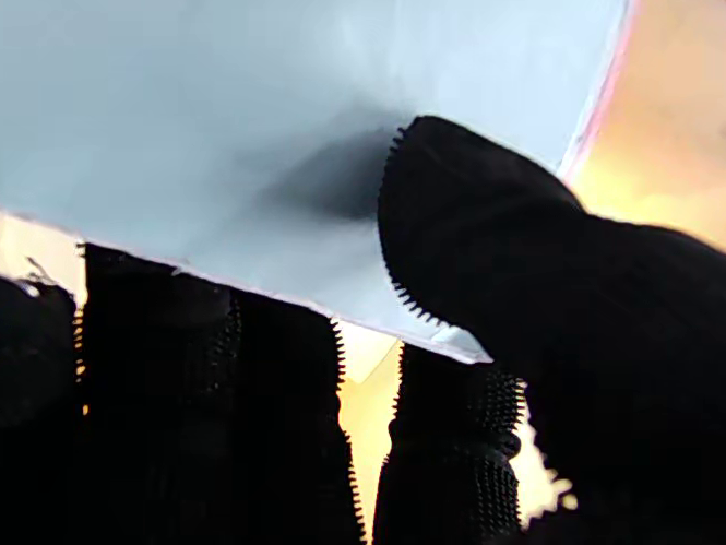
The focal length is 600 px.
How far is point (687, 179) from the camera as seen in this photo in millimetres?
914

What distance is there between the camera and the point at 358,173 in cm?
9.8

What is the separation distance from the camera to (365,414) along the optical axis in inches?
23.00

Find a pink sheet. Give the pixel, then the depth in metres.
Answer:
(688,89), 0.931 metres

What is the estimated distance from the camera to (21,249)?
0.426m

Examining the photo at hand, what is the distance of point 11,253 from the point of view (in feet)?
1.386

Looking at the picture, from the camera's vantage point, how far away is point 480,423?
11.4 cm

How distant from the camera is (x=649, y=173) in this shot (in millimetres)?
867
